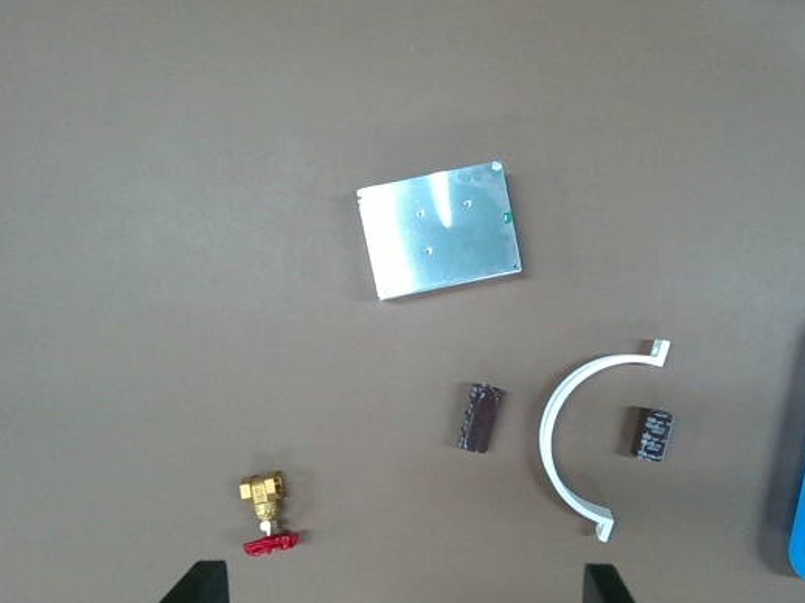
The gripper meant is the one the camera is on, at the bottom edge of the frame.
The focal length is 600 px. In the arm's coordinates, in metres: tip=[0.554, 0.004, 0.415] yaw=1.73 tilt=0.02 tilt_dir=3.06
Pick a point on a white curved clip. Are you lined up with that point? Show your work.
White curved clip: pixel (591, 510)
Where the gripper would land: (431, 404)
Gap right in the image ≈ 0.151 m
Gap up in the image ≈ -0.102 m
Image right, in the arm's axes = (cos(yaw), sin(yaw)) = (cos(1.73), sin(1.73)) = (-0.159, 0.987)
Image up, in the arm's axes = (-sin(yaw), cos(yaw)) = (-0.987, -0.159)
Move = gap right * image right + gap up * image up = 0.151 * (-0.159, 0.987) + (-0.102) * (-0.987, -0.159) = (0.077, 0.165) m
Goal = tip + move = (0.554, 0.004) + (0.077, 0.165) = (0.631, 0.169) m
Length of the move = sqrt(0.077^2 + 0.165^2) = 0.182 m
Lined up (within 0.02 m)? 0.182 >= 0.02, so no
